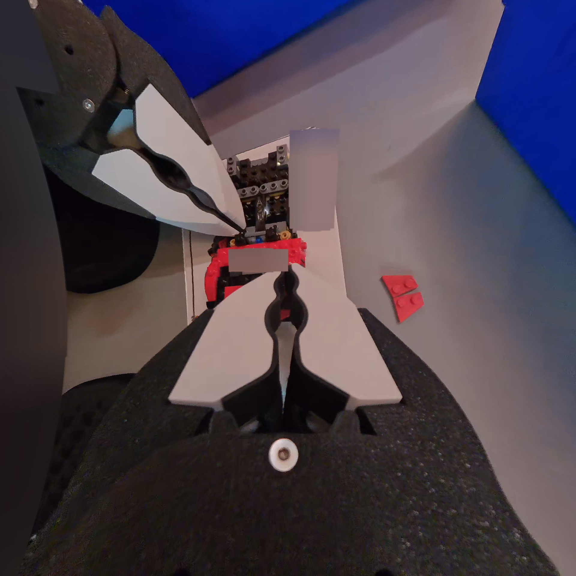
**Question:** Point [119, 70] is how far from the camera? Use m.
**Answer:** 0.129 metres

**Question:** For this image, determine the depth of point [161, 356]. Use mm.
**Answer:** 76 millimetres

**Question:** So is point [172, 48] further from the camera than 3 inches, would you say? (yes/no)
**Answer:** yes

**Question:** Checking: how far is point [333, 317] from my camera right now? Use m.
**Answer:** 0.091 metres

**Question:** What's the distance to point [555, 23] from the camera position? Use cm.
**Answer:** 9.4 centimetres

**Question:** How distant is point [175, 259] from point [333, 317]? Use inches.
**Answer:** 6.7 inches

